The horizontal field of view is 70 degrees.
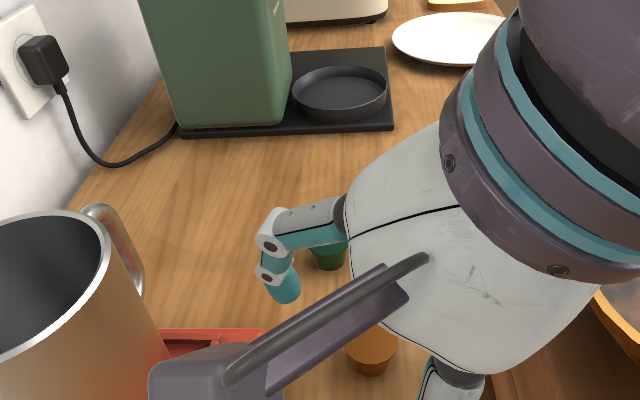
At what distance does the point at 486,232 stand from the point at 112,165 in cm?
50.4

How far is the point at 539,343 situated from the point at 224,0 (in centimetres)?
43.0

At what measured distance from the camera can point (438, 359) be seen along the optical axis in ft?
0.449

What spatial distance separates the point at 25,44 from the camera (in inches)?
16.73

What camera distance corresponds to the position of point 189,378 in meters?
0.083

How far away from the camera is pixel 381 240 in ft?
0.392

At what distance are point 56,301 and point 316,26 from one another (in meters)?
0.678

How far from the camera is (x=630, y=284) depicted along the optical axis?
0.178 metres

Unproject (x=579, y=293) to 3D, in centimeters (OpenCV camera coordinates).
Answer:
(6.0, 2.2, 10.6)

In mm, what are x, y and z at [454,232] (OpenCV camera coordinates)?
(31, 7, 104)

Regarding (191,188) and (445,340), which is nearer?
(445,340)

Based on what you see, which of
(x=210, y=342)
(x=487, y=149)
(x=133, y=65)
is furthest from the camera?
(x=133, y=65)

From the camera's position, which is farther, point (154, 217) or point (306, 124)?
point (306, 124)

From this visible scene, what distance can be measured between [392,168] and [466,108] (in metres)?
0.034

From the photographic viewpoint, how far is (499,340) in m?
0.114

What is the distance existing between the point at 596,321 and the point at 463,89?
0.169 meters

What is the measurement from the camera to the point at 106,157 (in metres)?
0.545

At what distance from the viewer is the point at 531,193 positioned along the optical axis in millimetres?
84

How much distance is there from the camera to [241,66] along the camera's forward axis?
490 mm

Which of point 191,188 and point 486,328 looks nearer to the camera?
point 486,328

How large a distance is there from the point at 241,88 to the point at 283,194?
0.136 m

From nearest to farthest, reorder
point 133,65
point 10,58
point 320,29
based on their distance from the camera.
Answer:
1. point 10,58
2. point 133,65
3. point 320,29

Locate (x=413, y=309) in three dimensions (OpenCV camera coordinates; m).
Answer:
(0.024, 0.028, 0.116)
